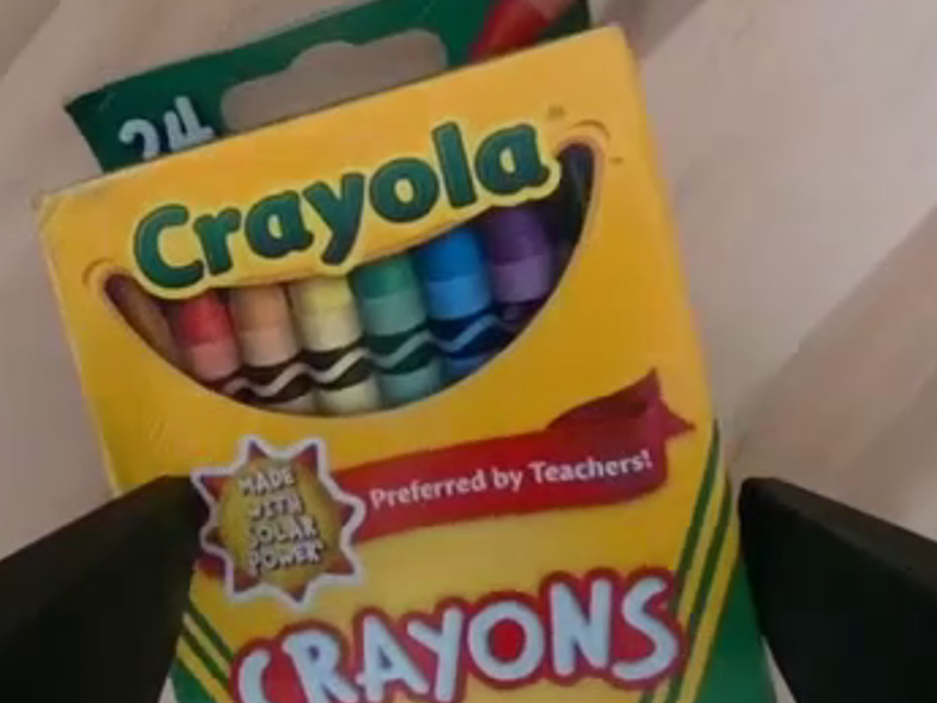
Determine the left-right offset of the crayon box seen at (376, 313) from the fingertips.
Left by 1.2cm
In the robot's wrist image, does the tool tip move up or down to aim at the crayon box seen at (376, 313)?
Up
